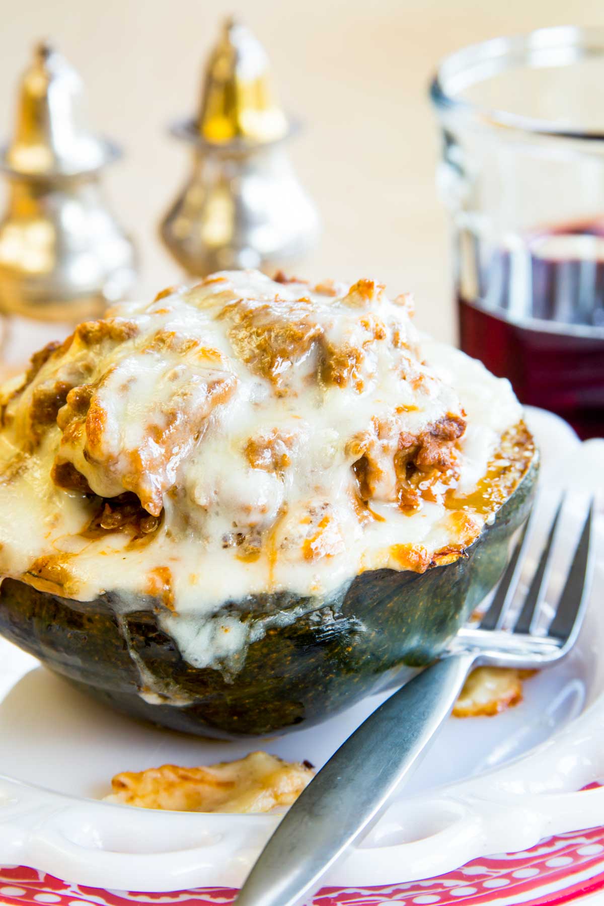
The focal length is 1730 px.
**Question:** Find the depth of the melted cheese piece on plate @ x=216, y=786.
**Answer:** The camera is 33.1 cm from the melted cheese piece on plate @ x=216, y=786.

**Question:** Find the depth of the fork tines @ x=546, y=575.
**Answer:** The camera is 37.5 cm from the fork tines @ x=546, y=575.

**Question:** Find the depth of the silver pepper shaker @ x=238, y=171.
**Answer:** The camera is 57.8 cm from the silver pepper shaker @ x=238, y=171.

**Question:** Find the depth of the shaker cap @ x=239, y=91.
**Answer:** The camera is 57.0 cm from the shaker cap @ x=239, y=91.

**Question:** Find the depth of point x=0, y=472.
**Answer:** The camera is 33.2 cm from point x=0, y=472.

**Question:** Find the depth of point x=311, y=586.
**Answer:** The camera is 31.5 cm from point x=311, y=586.

